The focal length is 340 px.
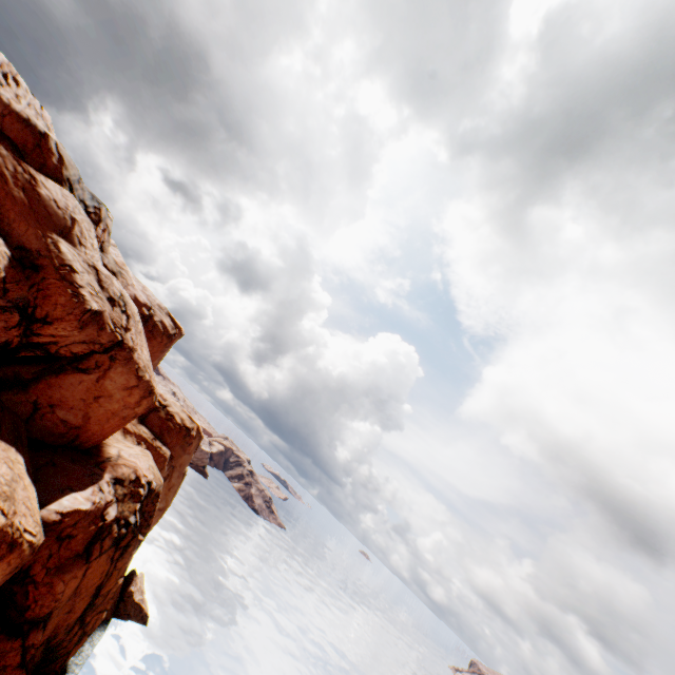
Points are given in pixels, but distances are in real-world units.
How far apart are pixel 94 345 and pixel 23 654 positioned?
20.4 meters

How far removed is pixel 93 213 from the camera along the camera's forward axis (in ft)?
99.7

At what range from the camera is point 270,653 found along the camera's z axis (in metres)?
57.1

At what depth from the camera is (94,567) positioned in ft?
84.3

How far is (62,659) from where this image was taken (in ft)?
92.6

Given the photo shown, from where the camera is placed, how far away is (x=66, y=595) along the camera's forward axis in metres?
23.9

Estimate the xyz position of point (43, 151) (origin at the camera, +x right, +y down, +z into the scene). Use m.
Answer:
(-22.53, -14.28, 25.89)

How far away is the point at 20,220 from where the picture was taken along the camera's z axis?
22.8 metres

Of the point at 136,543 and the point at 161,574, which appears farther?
the point at 161,574

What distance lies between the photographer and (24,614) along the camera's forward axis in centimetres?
2162

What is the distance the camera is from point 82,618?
28.1 meters

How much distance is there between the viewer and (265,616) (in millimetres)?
66688

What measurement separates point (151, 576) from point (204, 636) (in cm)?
1132

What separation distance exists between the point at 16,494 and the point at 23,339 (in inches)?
398

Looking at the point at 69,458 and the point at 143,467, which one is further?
the point at 143,467

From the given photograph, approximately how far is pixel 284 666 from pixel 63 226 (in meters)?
72.3

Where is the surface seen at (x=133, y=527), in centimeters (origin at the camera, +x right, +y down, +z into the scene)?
(-1746, 1629, 2888)

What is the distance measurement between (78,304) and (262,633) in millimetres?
66360

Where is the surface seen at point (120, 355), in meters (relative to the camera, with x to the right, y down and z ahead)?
(-18.78, 1.60, 29.25)

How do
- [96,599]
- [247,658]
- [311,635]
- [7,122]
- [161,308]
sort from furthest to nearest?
[311,635] > [247,658] > [161,308] > [96,599] > [7,122]

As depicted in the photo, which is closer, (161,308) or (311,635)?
(161,308)

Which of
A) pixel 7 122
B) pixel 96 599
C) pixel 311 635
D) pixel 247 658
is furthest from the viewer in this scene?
pixel 311 635

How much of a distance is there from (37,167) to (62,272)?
353 inches
